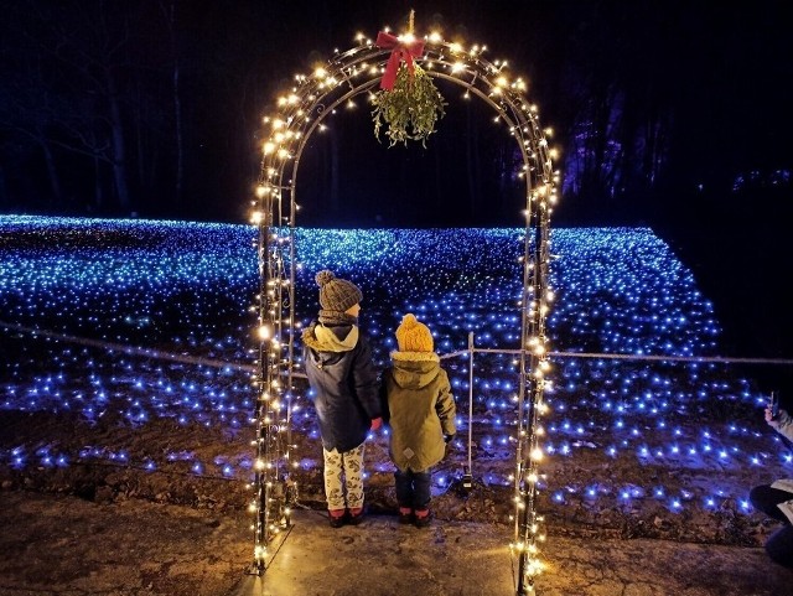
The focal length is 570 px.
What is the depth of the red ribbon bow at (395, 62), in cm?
348.8
